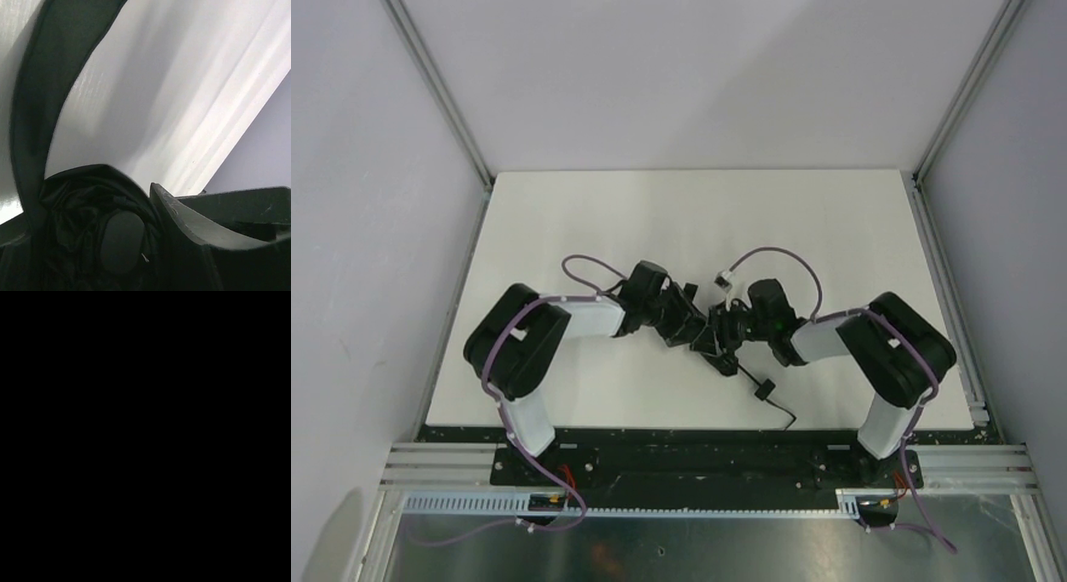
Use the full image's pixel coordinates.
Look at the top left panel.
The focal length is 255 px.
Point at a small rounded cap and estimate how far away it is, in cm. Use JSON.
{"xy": [122, 242], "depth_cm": 8.9}
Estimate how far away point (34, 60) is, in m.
0.08
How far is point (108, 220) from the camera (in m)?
0.09
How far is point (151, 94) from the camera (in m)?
0.16
